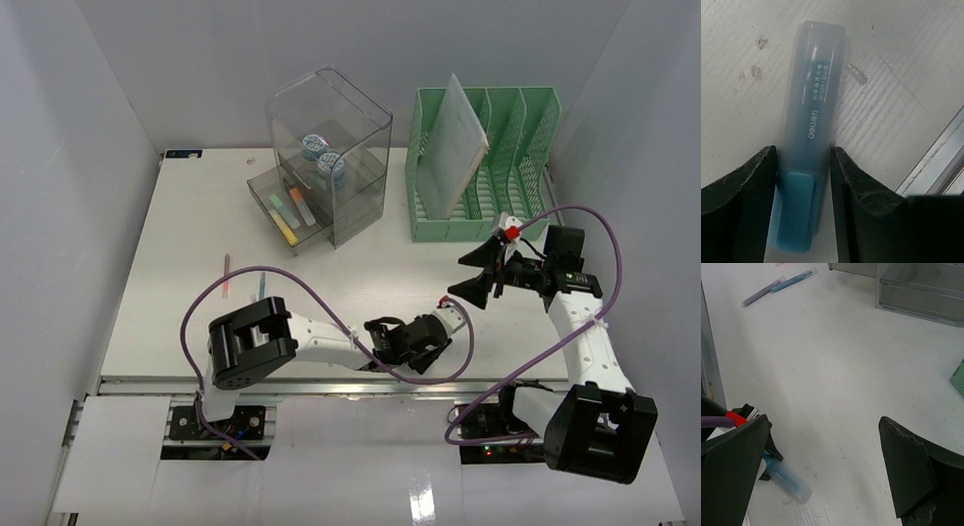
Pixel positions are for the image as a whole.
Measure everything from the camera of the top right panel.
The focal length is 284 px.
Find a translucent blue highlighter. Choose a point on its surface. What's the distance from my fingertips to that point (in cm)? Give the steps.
Where the fingertips would meet: pixel (802, 153), depth ~ 14.9 cm
Translucent blue highlighter: pixel (815, 104), depth ~ 14.1 cm
Ahead = object depth - fingertip depth = 14.1 - 14.9 = -0.8 cm
Right of the fingertips ~ 0.6 cm
Down from the fingertips ~ -2.5 cm
Straight-line distance = sqrt(ahead**2 + right**2 + down**2) = sqrt((-0.8)**2 + 0.6**2 + (-2.5)**2) = 2.7 cm
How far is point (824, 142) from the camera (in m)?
0.144
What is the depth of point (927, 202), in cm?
3.4
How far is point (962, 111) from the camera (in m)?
0.156
